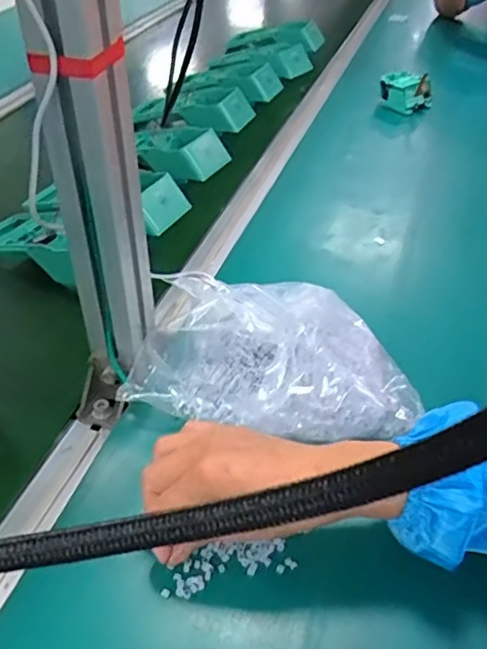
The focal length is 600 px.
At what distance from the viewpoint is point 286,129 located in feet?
3.014

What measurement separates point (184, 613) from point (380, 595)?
0.418ft

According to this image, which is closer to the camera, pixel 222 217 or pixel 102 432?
pixel 102 432

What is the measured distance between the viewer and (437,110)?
3.378 ft

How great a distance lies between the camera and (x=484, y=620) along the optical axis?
0.361 meters

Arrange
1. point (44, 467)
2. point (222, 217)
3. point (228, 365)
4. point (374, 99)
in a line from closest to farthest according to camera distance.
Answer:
point (44, 467), point (228, 365), point (222, 217), point (374, 99)

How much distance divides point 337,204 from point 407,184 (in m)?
0.140

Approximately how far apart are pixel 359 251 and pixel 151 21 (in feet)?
3.427

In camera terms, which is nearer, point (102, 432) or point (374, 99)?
point (102, 432)

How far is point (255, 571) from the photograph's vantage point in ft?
1.262

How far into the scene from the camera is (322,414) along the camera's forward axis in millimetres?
464

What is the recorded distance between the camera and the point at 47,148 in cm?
38.6

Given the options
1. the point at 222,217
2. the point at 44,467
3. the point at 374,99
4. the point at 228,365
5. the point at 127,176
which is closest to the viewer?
the point at 127,176

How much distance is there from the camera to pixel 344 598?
37.6cm

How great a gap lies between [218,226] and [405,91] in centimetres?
50.3

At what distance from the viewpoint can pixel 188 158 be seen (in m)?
0.775

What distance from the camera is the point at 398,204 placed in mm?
796

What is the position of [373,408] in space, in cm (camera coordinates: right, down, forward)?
(10.6, 6.8, 47.7)

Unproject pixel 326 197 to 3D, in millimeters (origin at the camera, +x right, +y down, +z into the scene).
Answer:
(106, -158, 767)

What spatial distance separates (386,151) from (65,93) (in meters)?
0.643

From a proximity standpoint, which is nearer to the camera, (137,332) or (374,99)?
(137,332)

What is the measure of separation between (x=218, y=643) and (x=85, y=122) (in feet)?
1.048

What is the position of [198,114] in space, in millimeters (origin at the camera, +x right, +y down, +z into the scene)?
(-61, -295, 884)
